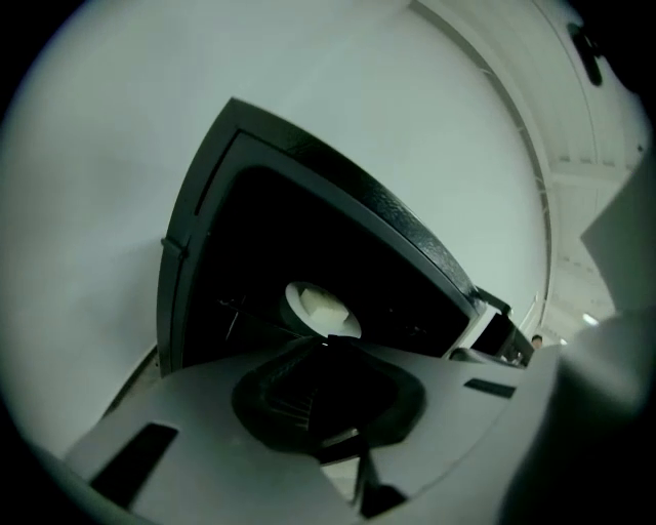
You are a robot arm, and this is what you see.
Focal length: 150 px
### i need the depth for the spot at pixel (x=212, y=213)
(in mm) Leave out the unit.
78

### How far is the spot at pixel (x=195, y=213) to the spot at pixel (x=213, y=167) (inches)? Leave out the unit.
1.2

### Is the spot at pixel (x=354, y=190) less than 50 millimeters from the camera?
Nope

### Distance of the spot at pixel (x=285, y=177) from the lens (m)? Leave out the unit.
0.080

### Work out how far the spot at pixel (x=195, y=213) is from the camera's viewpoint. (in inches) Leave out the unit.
3.0

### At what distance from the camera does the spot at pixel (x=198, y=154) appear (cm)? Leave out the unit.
6.5

